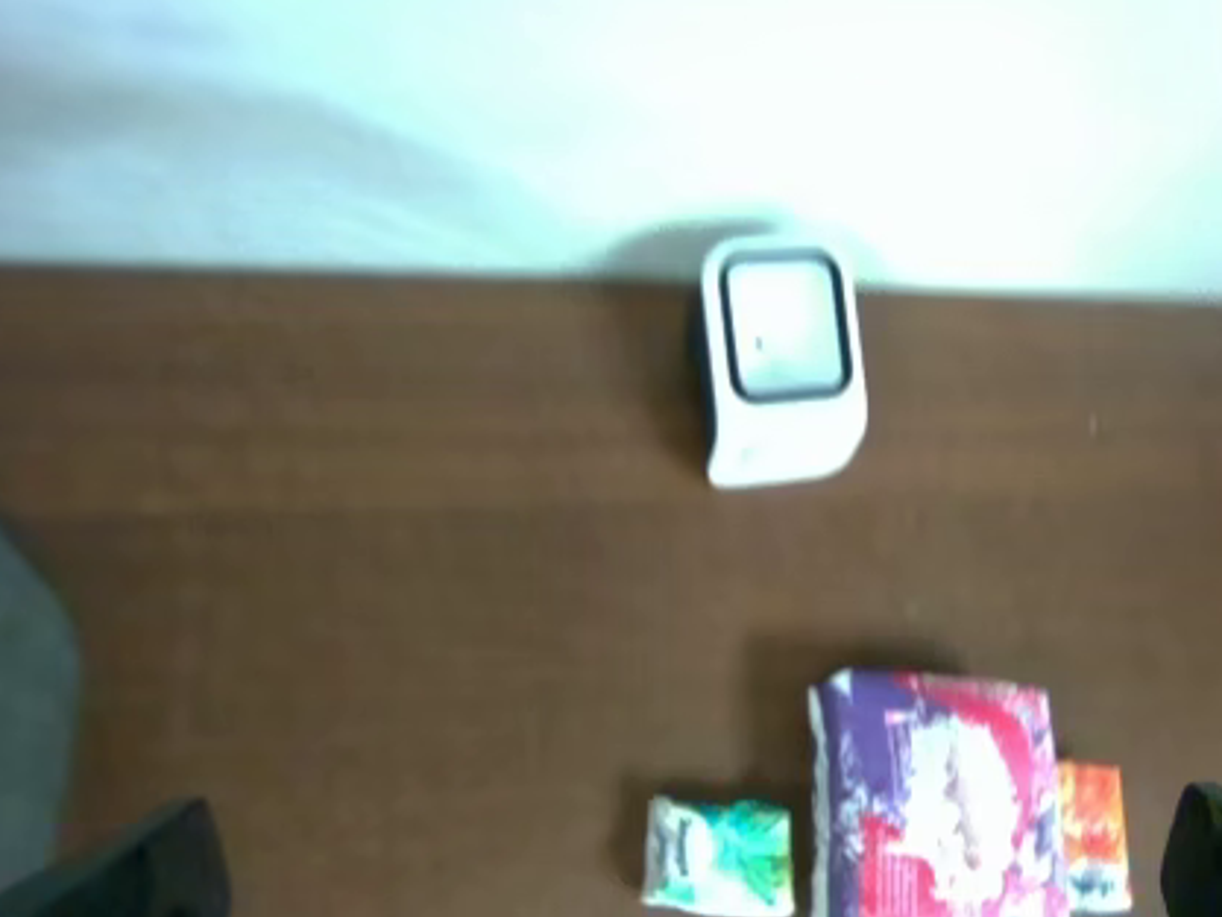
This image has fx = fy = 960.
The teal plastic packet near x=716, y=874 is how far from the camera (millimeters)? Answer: 460 mm
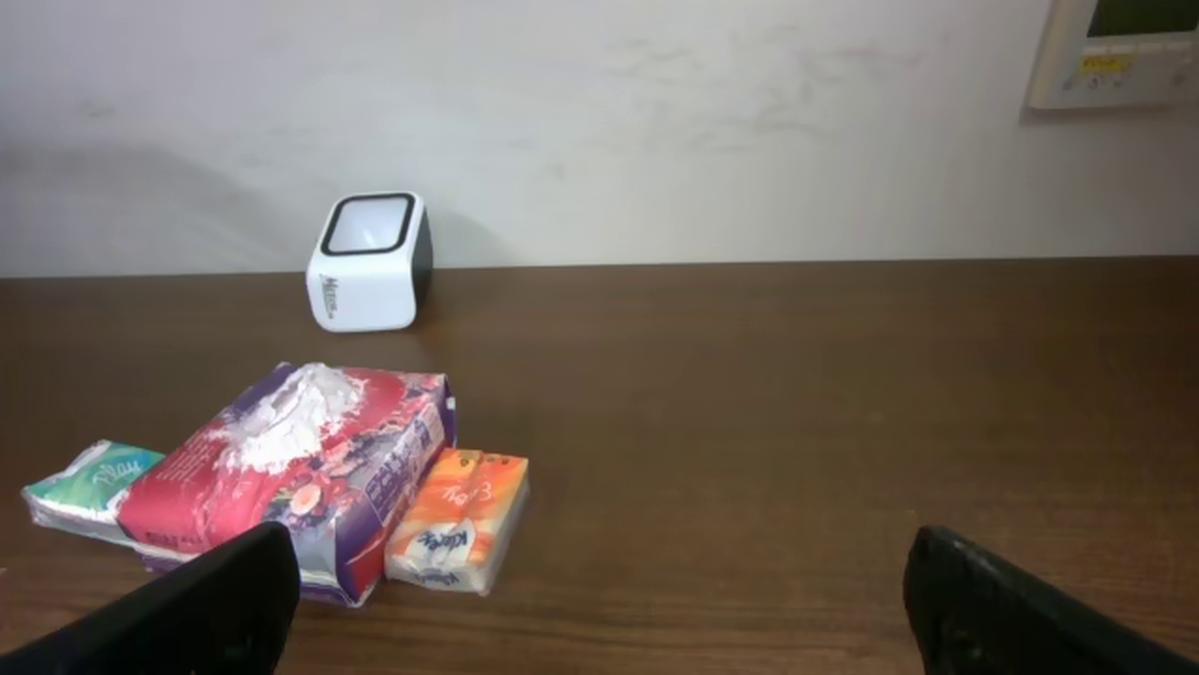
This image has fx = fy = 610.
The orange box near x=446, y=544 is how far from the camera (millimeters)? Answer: 287 mm
